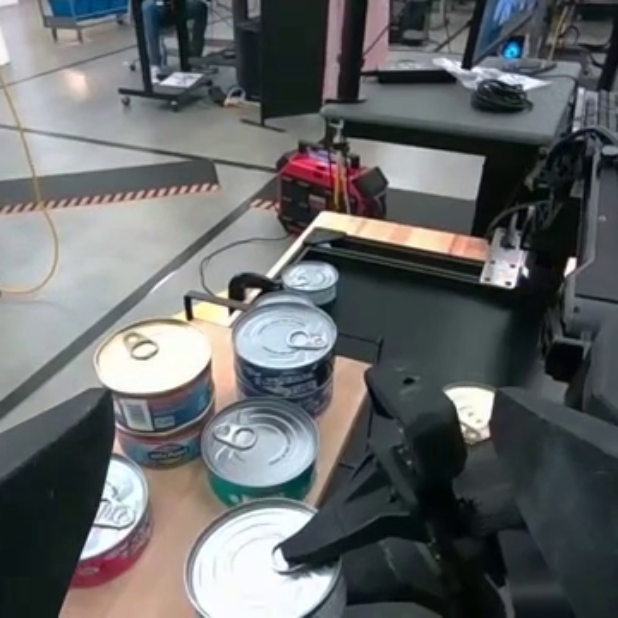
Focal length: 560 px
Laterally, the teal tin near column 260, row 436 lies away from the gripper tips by 8 millimetres to the left.
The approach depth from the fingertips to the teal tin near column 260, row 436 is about 258 millimetres.
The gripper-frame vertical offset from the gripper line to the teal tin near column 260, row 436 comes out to 170 millimetres down.
